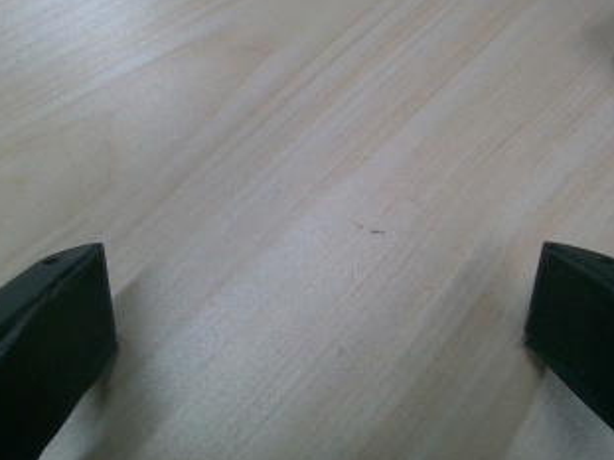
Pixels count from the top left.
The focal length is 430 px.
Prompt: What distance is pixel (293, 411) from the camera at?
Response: Roughly 3.6in

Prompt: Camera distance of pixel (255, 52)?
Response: Roughly 5.4in

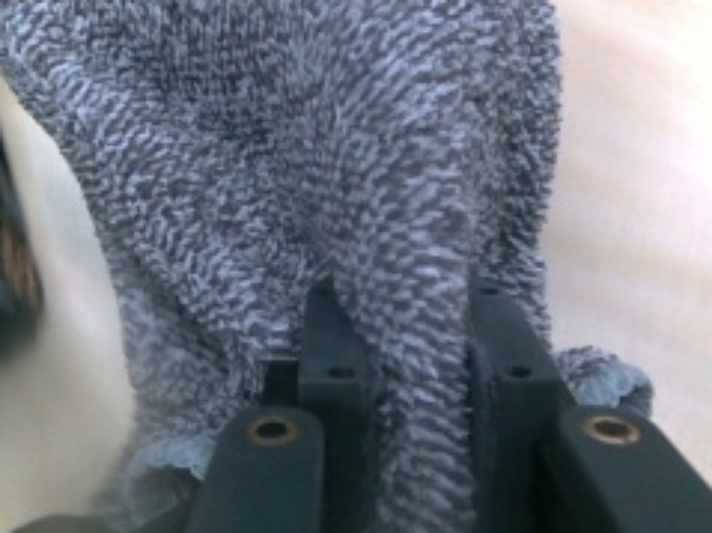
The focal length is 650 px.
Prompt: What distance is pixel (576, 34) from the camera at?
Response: Roughly 6.8in

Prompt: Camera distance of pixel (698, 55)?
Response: Roughly 6.7in

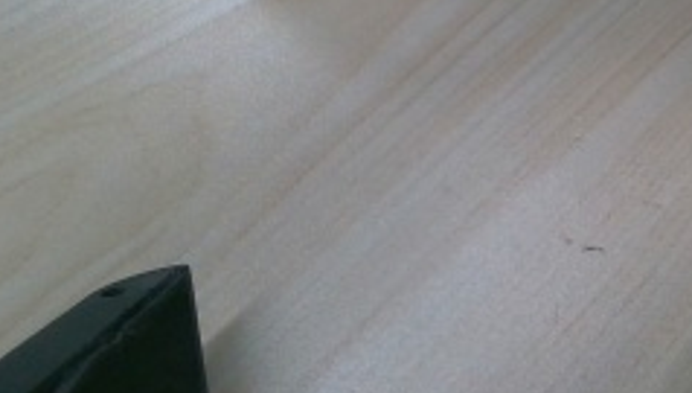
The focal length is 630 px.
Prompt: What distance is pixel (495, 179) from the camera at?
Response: Roughly 4.5in

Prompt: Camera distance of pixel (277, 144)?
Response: Roughly 4.8in

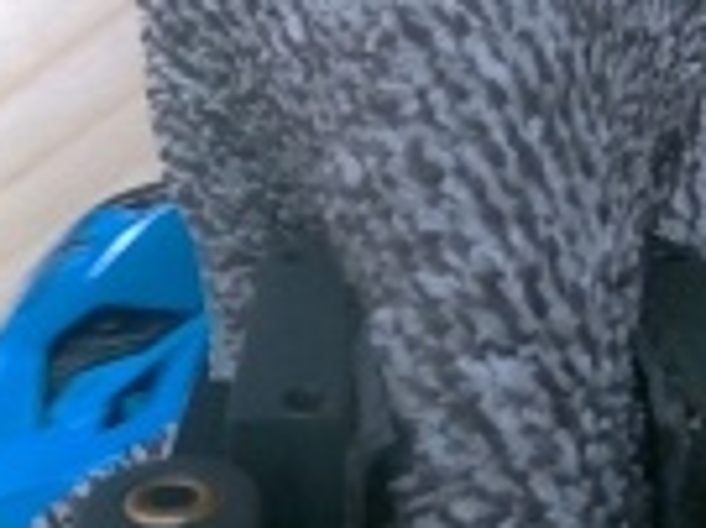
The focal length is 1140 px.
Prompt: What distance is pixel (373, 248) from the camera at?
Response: Roughly 3.4in

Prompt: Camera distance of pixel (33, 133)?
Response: Roughly 6.9in

